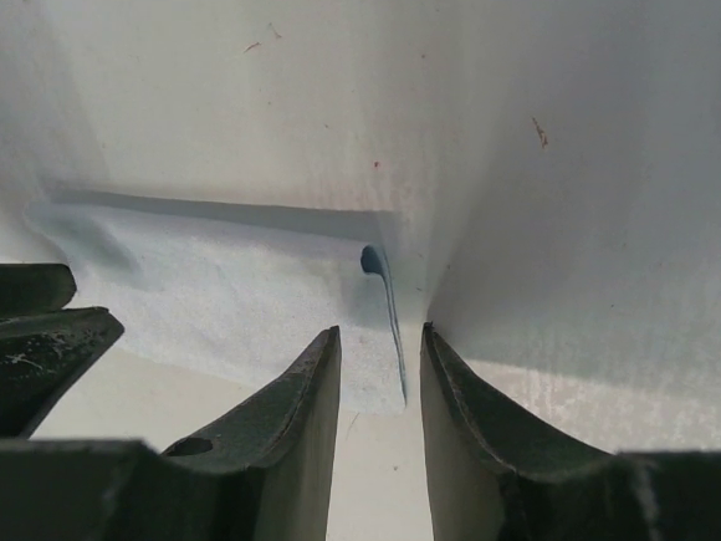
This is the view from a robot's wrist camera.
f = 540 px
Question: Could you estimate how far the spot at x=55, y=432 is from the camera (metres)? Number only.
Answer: 0.319

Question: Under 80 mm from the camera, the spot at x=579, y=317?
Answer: No.

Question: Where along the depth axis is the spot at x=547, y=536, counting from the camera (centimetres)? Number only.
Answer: 4.6

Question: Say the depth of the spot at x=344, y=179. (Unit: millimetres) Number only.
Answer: 136

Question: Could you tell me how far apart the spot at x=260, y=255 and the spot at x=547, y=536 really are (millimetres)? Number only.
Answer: 129

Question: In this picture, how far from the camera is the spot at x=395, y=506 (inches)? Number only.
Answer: 7.9

